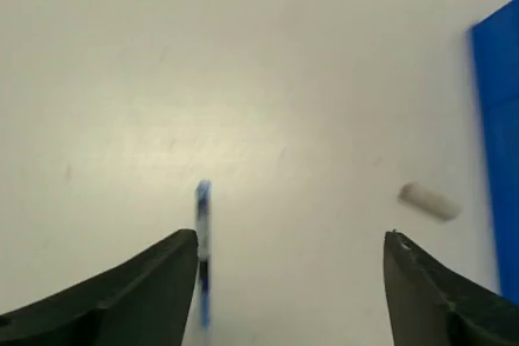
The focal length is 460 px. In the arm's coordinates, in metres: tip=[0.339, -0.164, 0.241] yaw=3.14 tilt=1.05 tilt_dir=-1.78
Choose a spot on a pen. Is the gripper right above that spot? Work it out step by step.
Pen: at (203, 190)
Where the gripper would land: (203, 243)
Gap right in the image ~ -0.001 m
Gap up in the image ~ 0.043 m
Image right, in the arm's axes = (cos(yaw), sin(yaw)) = (cos(3.14), sin(3.14)) = (-1.000, 0.002)
Image up, in the arm's axes = (-sin(yaw), cos(yaw)) = (-0.002, -1.000)
Move = gap right * image right + gap up * image up = -0.001 * (-1.000, 0.002) + 0.043 * (-0.002, -1.000) = (0.001, -0.043) m
Target = tip + move = (0.339, -0.164) + (0.001, -0.043) = (0.340, -0.207) m
Length of the move = sqrt(0.001**2 + (-0.043)**2) = 0.043 m
Lined up (within 0.02 m)? 0.043 >= 0.02, so no
